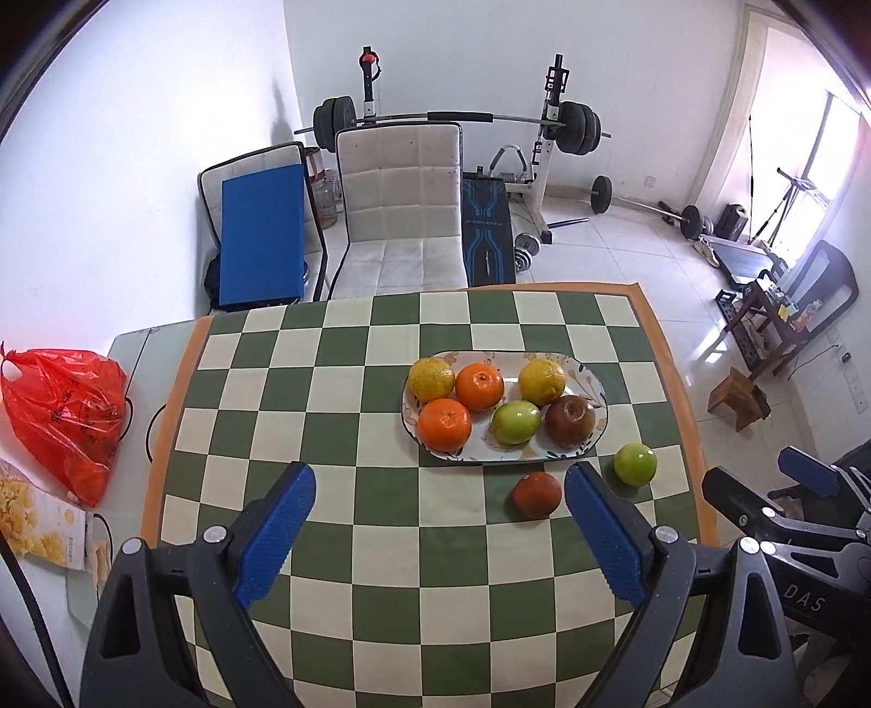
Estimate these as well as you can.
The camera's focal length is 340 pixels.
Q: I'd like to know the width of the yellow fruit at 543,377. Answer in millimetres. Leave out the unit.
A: 58
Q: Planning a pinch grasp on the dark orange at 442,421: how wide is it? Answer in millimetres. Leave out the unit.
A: 61
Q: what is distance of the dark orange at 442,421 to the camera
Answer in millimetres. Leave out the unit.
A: 367
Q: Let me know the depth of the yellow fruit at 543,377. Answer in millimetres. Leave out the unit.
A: 389
